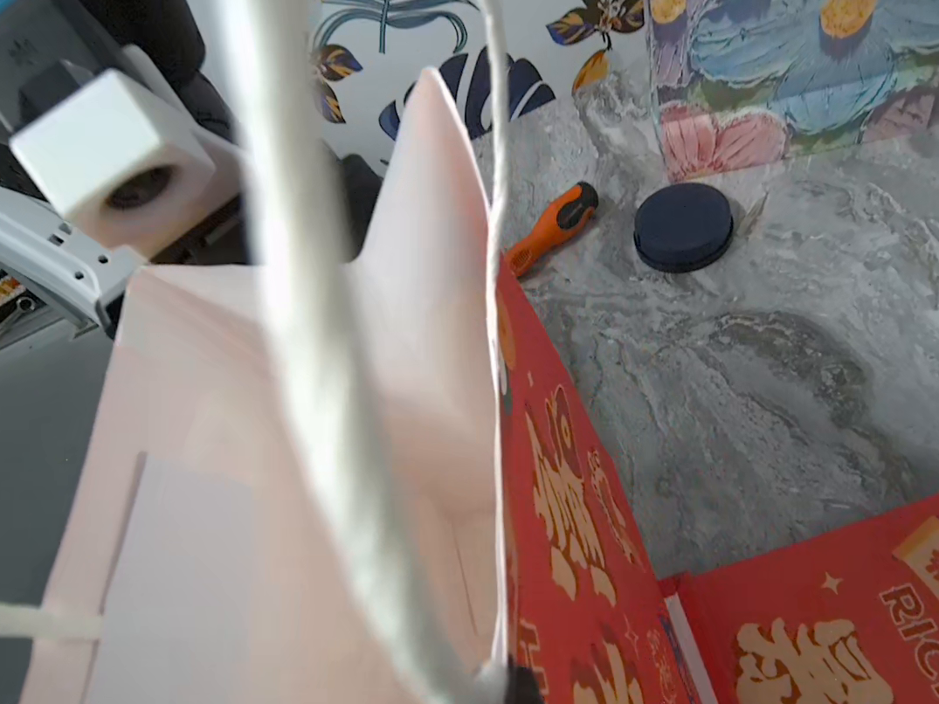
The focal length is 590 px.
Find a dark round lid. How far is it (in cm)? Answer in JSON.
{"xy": [686, 225], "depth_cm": 49.0}
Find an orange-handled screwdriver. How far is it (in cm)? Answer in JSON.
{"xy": [569, 211], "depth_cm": 54.0}
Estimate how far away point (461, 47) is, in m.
0.687
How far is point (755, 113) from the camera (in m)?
0.493
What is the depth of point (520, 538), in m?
0.110
